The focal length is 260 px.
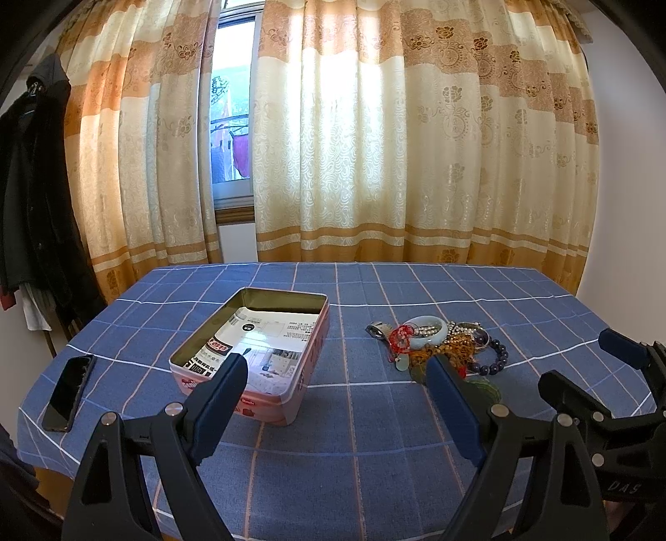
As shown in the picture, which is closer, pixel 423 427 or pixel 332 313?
pixel 423 427

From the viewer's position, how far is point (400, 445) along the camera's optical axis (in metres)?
0.204

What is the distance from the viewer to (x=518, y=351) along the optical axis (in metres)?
0.312

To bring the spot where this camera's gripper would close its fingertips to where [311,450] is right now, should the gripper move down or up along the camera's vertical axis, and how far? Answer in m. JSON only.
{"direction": "down", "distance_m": 0.115}

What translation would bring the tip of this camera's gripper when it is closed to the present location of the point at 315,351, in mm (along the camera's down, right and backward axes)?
(45, -25, -180)

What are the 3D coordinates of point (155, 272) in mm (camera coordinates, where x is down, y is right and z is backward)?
(-42, -498, -584)

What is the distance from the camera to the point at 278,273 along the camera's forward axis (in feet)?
1.867

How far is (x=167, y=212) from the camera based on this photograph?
0.751m

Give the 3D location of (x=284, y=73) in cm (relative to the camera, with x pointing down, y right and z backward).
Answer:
(-76.3, -18.3, -66.1)

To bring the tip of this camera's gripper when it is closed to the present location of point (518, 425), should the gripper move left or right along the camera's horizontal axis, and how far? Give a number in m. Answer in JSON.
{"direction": "right", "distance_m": 0.058}

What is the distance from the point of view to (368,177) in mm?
884

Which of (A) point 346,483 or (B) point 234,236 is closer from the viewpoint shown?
(A) point 346,483

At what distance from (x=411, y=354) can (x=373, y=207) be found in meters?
0.748

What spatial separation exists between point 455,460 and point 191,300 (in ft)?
1.635

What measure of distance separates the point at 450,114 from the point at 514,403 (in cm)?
98.0

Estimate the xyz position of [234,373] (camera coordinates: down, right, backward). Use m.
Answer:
(0.035, -0.041, -0.094)

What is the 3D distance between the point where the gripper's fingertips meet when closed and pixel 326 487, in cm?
13.6

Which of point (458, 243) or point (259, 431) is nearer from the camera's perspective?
point (259, 431)

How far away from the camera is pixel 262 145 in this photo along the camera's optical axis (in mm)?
748

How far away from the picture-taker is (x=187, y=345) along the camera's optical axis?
273 millimetres

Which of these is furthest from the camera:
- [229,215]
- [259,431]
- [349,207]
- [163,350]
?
[229,215]

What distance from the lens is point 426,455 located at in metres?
0.190

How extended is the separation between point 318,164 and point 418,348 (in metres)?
0.708

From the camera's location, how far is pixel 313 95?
67.9cm

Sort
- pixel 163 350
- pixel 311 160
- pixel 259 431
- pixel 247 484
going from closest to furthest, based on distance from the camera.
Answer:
pixel 247 484
pixel 259 431
pixel 163 350
pixel 311 160

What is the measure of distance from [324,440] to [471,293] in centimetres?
42.5

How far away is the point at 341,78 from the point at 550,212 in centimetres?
115.0
